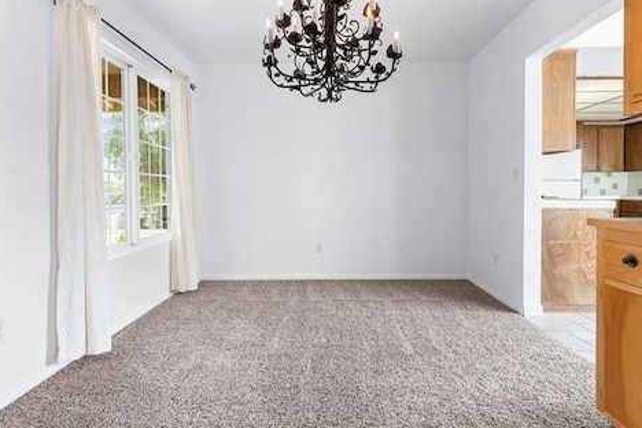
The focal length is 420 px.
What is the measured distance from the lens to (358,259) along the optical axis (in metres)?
5.12

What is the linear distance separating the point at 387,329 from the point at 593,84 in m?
3.26

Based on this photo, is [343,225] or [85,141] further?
[343,225]

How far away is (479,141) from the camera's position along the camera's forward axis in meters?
4.61

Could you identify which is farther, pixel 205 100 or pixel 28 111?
pixel 205 100

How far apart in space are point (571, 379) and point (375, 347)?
1153 mm

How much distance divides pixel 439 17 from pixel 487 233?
222 cm

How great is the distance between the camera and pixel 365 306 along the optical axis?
12.9ft

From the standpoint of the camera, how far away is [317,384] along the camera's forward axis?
7.76 feet

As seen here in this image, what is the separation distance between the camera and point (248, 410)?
6.87 ft

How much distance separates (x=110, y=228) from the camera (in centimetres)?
334

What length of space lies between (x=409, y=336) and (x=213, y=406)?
60.6 inches

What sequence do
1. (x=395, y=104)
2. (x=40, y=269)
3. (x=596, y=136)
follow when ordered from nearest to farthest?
1. (x=40, y=269)
2. (x=395, y=104)
3. (x=596, y=136)

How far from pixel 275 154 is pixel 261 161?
0.18 metres

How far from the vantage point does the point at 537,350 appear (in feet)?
9.35

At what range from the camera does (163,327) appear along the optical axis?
11.1 feet

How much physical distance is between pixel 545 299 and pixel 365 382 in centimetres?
218

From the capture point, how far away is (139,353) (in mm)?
2842

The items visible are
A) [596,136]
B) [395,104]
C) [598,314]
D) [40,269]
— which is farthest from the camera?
[596,136]

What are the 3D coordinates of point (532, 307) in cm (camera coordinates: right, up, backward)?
(180, -79, -362)

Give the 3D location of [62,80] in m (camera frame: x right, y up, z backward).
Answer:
(-1.50, 0.78, -2.42)

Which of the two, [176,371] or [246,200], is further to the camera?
[246,200]

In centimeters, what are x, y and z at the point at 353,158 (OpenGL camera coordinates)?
(39, 67, -502)
